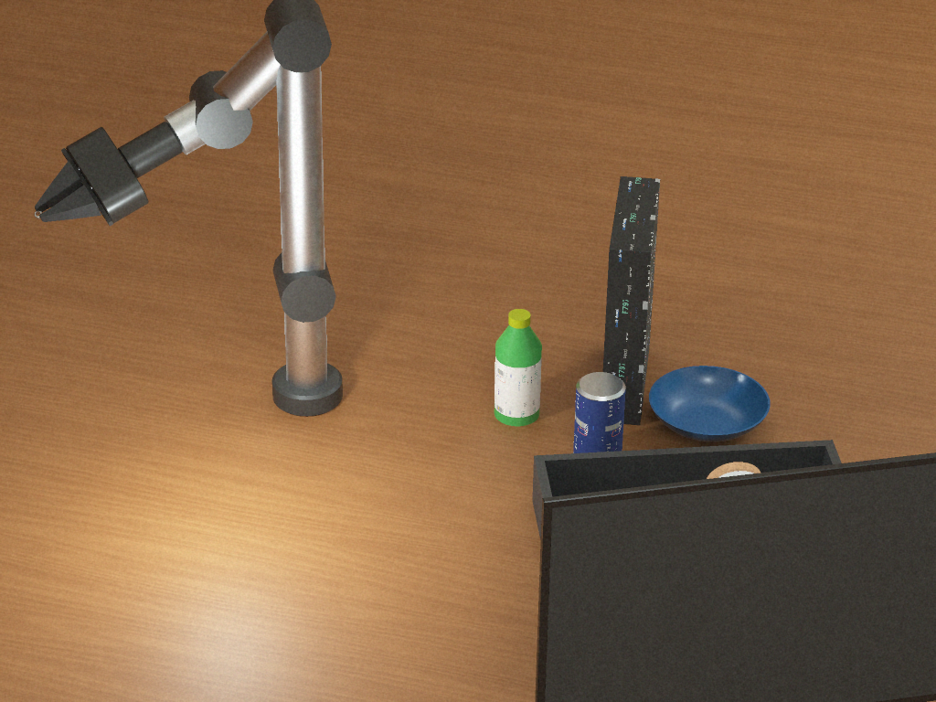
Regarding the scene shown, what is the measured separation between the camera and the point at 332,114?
161.07 inches

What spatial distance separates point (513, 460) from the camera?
3276 millimetres

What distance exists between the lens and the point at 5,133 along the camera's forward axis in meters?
4.022

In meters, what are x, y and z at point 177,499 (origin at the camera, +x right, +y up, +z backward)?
(-0.385, -0.197, -3.195)

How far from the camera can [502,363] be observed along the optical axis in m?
3.295

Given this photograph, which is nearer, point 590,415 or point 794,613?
point 794,613

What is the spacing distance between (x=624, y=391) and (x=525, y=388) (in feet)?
0.538

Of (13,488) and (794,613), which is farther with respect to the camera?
(13,488)

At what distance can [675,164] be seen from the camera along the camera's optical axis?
396.3cm

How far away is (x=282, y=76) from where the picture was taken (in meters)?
3.087

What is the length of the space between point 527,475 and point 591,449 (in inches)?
3.69

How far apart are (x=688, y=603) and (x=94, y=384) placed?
45.54 inches

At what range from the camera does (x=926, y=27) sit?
4.393m

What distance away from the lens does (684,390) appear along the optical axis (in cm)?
339.1

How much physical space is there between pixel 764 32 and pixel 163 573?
5.964 ft

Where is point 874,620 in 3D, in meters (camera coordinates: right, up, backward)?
(0.447, -0.296, -2.648)
